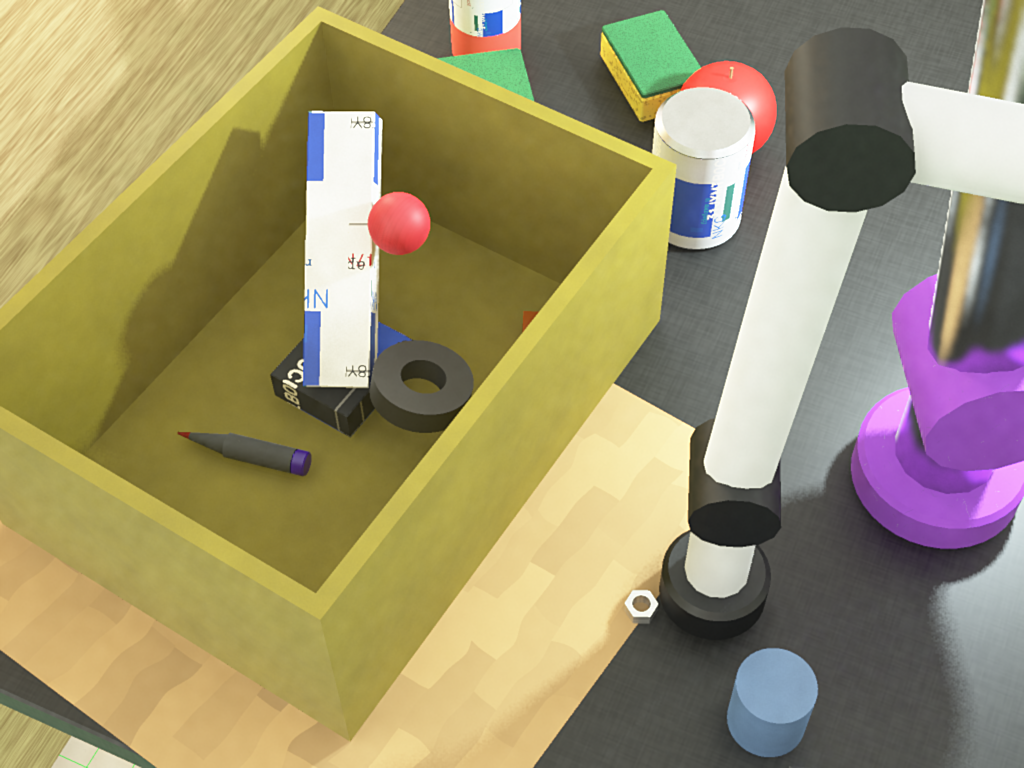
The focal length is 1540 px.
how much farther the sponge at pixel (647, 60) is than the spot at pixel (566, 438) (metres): 0.194
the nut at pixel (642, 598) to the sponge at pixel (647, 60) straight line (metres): 0.491
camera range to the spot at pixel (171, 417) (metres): 1.119
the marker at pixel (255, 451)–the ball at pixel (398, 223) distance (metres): 0.193
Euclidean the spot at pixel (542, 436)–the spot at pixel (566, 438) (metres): 0.055
